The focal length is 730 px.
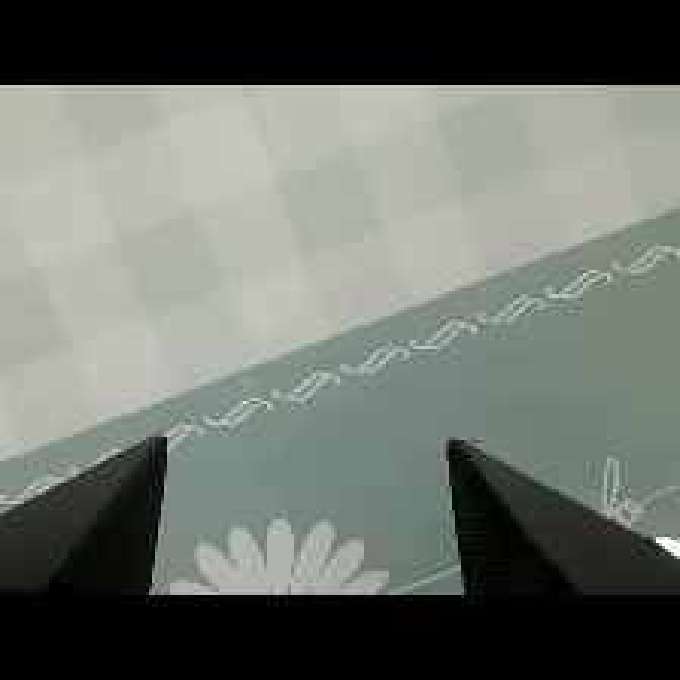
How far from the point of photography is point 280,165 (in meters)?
0.335

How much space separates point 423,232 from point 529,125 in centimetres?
6.9

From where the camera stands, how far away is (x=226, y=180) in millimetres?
334

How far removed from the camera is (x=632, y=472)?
36.5 centimetres

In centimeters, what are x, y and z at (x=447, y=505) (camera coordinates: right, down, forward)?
(6.5, 7.6, 36.2)

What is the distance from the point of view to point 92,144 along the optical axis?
0.328m

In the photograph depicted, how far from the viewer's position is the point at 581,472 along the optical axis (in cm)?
36.4

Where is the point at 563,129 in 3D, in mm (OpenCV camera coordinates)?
(115, -104, 339)

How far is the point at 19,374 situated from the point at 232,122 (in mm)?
153

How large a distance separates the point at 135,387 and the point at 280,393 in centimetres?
6.9

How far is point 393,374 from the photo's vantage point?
0.351 m

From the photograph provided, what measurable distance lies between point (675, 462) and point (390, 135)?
0.216 meters

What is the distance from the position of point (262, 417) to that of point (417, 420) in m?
0.075

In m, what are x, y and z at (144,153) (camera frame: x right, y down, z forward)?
(-0.078, -0.090, 0.330)

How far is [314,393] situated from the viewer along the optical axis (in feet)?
1.150

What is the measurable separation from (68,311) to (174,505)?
0.106m

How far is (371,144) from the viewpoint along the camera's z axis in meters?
0.336

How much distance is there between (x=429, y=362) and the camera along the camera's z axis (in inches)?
13.85
